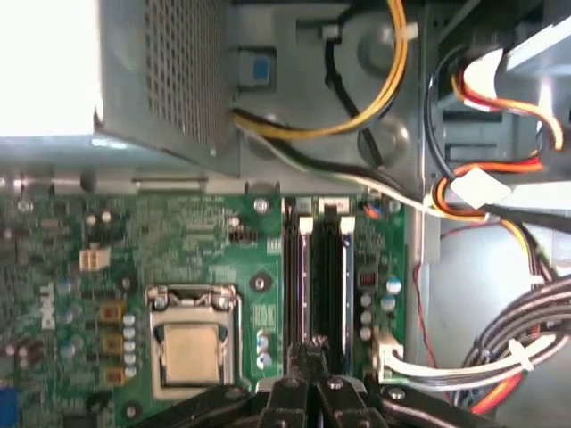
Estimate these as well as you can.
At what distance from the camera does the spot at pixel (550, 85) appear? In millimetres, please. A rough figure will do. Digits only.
155
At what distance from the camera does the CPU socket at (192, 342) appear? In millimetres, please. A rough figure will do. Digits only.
197
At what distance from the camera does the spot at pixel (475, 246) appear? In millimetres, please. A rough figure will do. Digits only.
213
